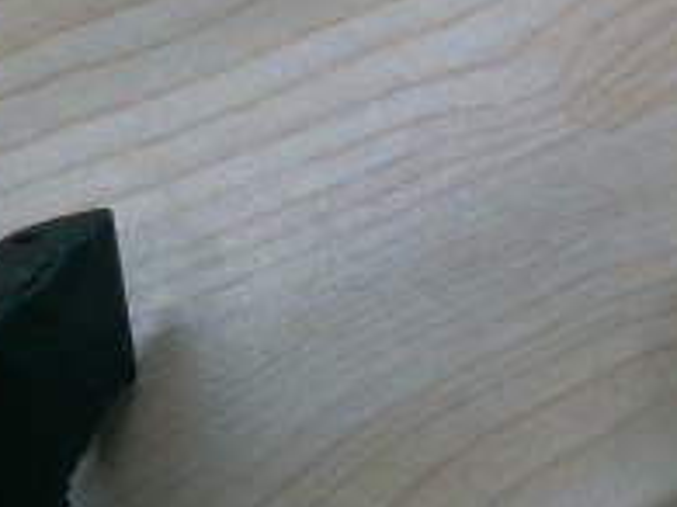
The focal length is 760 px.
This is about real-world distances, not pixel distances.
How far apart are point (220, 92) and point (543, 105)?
51mm

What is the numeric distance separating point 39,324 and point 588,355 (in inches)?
2.71

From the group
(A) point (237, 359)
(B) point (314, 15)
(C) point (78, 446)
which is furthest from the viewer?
(B) point (314, 15)

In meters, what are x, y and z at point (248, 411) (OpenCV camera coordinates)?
(-0.012, 0.021, 0.102)

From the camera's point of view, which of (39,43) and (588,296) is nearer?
(588,296)

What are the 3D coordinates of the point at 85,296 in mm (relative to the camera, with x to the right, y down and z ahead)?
(-27, 5, 83)

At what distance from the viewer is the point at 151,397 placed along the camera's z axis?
0.340 ft

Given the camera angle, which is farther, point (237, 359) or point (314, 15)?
point (314, 15)

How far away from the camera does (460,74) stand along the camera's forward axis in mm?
121

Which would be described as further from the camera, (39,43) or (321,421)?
(39,43)

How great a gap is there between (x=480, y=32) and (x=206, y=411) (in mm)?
74

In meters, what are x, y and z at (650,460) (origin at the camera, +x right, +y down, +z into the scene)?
(0.041, 0.027, 0.095)

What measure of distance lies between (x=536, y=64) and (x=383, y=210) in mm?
37

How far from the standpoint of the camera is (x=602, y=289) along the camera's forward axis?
0.346 ft

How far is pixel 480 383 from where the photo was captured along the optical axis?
0.10m

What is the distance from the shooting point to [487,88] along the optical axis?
12.0 centimetres

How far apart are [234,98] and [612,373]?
7.1 cm

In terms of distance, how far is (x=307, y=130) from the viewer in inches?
4.68

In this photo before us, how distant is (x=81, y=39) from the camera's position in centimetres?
12.8

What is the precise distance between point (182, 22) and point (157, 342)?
0.06 meters

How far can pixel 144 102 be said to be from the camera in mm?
122

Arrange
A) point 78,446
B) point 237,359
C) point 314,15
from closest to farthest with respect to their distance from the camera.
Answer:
point 78,446, point 237,359, point 314,15

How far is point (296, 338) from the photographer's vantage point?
10.6 centimetres
